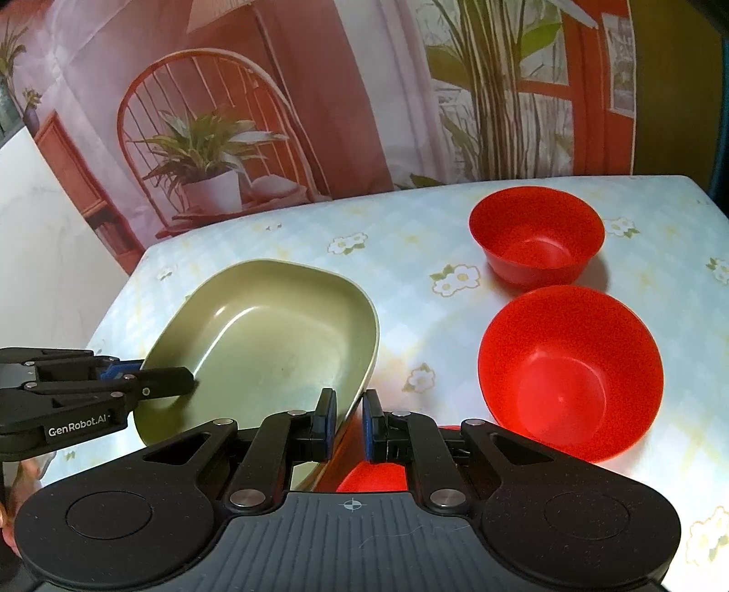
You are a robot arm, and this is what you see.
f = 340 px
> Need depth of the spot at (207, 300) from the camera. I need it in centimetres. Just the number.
20.7
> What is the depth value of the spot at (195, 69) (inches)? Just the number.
15.4
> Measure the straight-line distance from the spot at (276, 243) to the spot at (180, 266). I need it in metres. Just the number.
0.182
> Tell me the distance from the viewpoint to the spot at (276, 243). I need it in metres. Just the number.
0.430
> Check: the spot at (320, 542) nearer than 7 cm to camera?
yes
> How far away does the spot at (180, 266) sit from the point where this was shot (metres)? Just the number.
0.487
